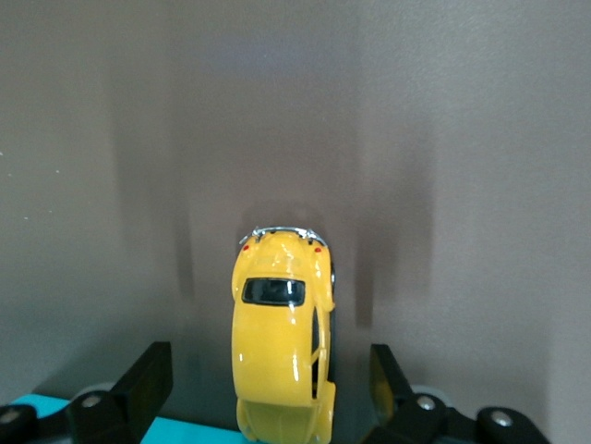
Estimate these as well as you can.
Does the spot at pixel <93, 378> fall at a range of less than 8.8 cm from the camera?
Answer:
no
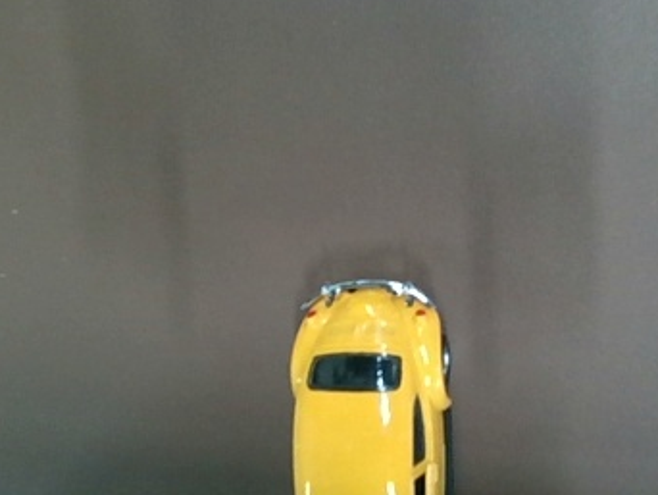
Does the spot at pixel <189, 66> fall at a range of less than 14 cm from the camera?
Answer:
no
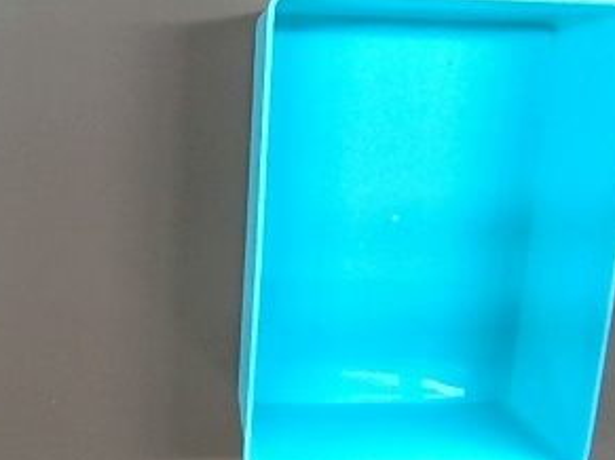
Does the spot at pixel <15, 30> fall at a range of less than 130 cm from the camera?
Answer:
yes
